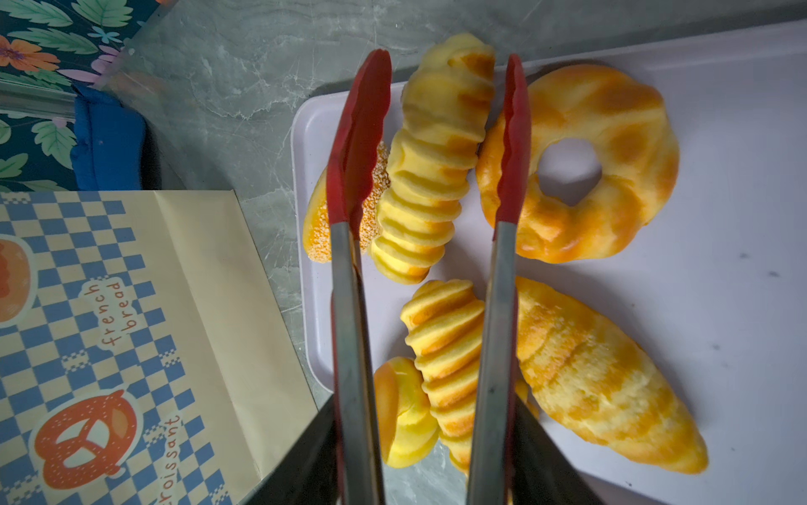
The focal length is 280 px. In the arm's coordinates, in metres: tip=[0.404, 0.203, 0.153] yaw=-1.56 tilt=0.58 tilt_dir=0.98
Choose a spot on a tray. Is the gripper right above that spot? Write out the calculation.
Tray: pixel (702, 290)
Spot straight below the gripper: (419, 405)
Gap right in the image: about 0.109 m
Gap up in the image: about 0.015 m
Image right, in the arm's axes = (cos(yaw), sin(yaw)) = (cos(-1.56), sin(-1.56)) = (0.011, -1.000)
Image up, in the arm's axes = (-sin(yaw), cos(yaw)) = (1.000, 0.011)
Move = gap right * image right + gap up * image up = 0.109 * (0.011, -1.000) + 0.015 * (1.000, 0.011) = (0.016, -0.109) m
Target = tip + move = (0.404, 0.203) + (0.016, -0.109) = (0.420, 0.094) m
Distance to move = sqrt(0.016^2 + (-0.109)^2) = 0.110 m
Lined up (within 0.02 m)? 0.110 >= 0.02, so no
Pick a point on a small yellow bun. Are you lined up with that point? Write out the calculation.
Small yellow bun: pixel (407, 425)
Spot straight below the gripper: (419, 405)
Gap right in the image: about -0.048 m
Gap up in the image: about -0.076 m
Image right, in the arm's axes = (cos(yaw), sin(yaw)) = (cos(-1.56), sin(-1.56)) = (0.011, -1.000)
Image up, in the arm's axes = (-sin(yaw), cos(yaw)) = (1.000, 0.011)
Move = gap right * image right + gap up * image up = -0.048 * (0.011, -1.000) + (-0.076) * (1.000, 0.011) = (-0.077, 0.047) m
Target = tip + move = (0.404, 0.203) + (-0.077, 0.047) = (0.327, 0.250) m
Distance to move = sqrt((-0.077)^2 + 0.047^2) = 0.090 m
Lined up (within 0.02 m)? 0.090 >= 0.02, so no
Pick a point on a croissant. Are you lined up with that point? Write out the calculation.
Croissant: pixel (601, 388)
Spot straight below the gripper: (419, 405)
Gap right in the image: about 0.060 m
Gap up in the image: about -0.029 m (measured parallel to the ground, though from here the point appears above the landing spot)
Image right, in the arm's axes = (cos(yaw), sin(yaw)) = (cos(-1.56), sin(-1.56)) = (0.011, -1.000)
Image up, in the arm's axes = (-sin(yaw), cos(yaw)) = (1.000, 0.011)
Move = gap right * image right + gap up * image up = 0.060 * (0.011, -1.000) + (-0.029) * (1.000, 0.011) = (-0.028, -0.060) m
Target = tip + move = (0.404, 0.203) + (-0.028, -0.060) = (0.376, 0.143) m
Distance to move = sqrt((-0.028)^2 + (-0.060)^2) = 0.066 m
Lined up (within 0.02 m)? 0.066 >= 0.02, so no
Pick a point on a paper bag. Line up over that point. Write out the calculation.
Paper bag: pixel (158, 404)
Spot straight below the gripper: (419, 405)
Gap right in the image: about -0.242 m
Gap up in the image: about -0.086 m
Image right, in the arm's axes = (cos(yaw), sin(yaw)) = (cos(-1.56), sin(-1.56)) = (0.011, -1.000)
Image up, in the arm's axes = (-sin(yaw), cos(yaw)) = (1.000, 0.011)
Move = gap right * image right + gap up * image up = -0.242 * (0.011, -1.000) + (-0.086) * (1.000, 0.011) = (-0.089, 0.241) m
Target = tip + move = (0.404, 0.203) + (-0.089, 0.241) = (0.315, 0.444) m
Distance to move = sqrt((-0.089)^2 + 0.241^2) = 0.257 m
Lined up to begin with (within 0.02 m)? 0.257 >= 0.02, so no
